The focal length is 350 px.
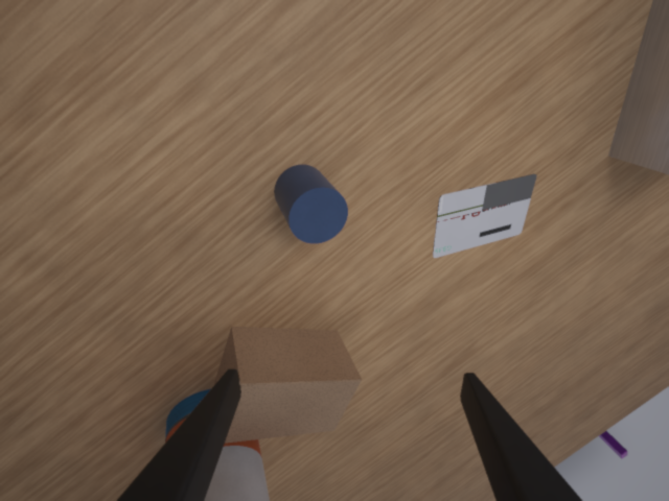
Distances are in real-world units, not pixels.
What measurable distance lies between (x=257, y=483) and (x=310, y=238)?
0.165m

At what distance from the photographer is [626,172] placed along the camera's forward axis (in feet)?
0.998

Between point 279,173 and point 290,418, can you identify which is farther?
point 290,418

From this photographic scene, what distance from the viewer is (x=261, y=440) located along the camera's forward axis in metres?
0.323

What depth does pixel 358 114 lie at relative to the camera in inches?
7.70

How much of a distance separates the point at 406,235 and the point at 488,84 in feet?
0.354

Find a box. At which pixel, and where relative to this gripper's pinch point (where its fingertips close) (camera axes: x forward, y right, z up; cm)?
(287, 381), offset (10.2, -3.4, -3.8)

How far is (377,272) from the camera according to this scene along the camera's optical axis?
0.264 m

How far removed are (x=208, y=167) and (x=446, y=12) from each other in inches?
5.87

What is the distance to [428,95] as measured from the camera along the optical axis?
0.204 metres

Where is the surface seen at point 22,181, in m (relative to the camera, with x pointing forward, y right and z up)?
(0.158, -0.141, 0.031)

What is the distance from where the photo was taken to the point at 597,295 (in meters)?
0.402

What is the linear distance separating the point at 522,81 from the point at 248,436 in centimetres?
28.8

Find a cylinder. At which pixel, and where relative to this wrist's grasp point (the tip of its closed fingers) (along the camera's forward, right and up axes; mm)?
(310, 204), offset (59, -16, 66)

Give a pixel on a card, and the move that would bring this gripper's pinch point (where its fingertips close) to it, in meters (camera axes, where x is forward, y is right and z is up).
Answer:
(482,214), offset (0.154, 0.109, 0.071)

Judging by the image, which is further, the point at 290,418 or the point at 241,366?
the point at 290,418

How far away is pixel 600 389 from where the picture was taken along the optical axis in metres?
0.570

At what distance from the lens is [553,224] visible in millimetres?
307

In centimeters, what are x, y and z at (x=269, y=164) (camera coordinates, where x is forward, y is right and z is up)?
(19.3, -3.6, 4.7)

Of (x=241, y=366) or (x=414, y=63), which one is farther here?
(x=241, y=366)
